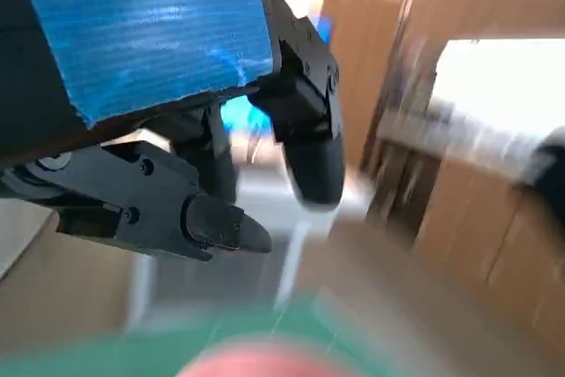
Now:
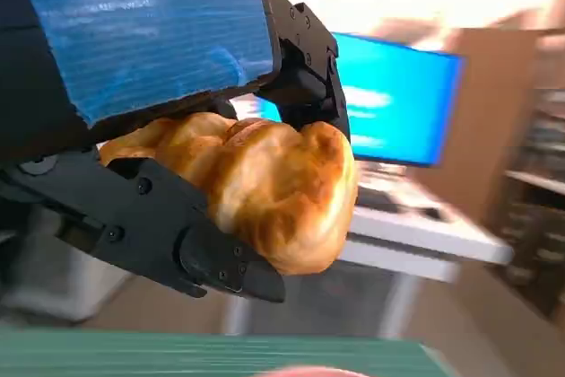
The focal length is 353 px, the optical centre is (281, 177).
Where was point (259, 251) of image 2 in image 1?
moved
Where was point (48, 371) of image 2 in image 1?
out of view
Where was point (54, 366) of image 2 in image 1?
out of view
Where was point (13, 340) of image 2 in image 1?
out of view
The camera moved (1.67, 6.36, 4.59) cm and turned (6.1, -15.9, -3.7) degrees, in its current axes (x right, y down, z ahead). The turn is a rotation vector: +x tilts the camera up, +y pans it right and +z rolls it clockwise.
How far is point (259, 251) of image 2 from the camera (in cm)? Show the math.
Match in image 1: it moved, so can't triangulate
Depth by eye ≈ 11.9 cm
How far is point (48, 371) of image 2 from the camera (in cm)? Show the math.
Match in image 1: out of view, so can't triangulate
Depth by eye ≈ 32.7 cm
